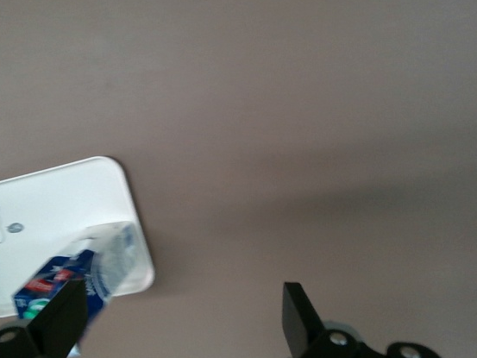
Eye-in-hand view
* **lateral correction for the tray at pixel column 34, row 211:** Left.
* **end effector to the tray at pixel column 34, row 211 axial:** 35.6 cm.
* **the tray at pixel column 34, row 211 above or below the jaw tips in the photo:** Above.
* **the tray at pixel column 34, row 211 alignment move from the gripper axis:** Left: 26.0 cm, down: 4.9 cm.
